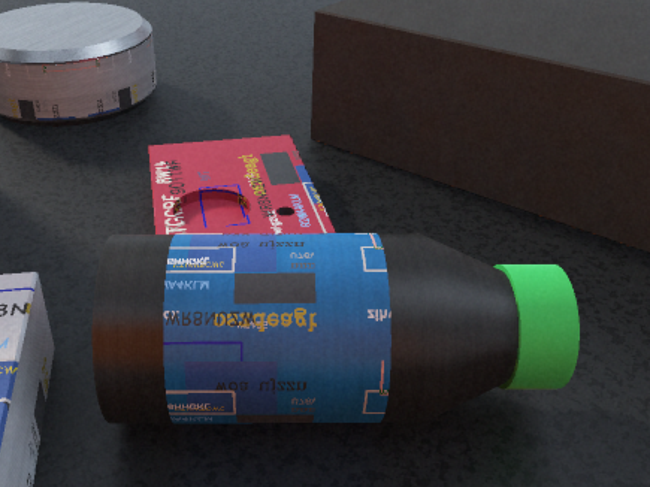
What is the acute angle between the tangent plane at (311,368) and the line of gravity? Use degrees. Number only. 17
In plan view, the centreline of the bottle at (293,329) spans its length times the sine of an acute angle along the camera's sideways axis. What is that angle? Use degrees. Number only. 85
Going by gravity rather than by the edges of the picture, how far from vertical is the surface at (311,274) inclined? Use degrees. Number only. 70
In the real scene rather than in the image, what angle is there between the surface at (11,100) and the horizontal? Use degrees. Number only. 90
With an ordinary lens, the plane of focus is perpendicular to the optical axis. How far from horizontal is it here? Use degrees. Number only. 57
